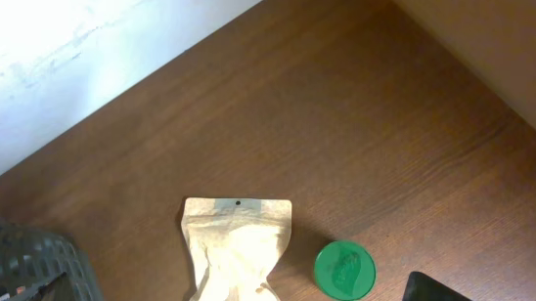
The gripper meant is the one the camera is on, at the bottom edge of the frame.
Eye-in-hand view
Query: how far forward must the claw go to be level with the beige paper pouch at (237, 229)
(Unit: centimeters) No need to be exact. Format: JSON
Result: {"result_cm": 29}
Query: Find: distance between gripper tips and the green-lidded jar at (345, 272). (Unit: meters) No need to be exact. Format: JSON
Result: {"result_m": 0.29}
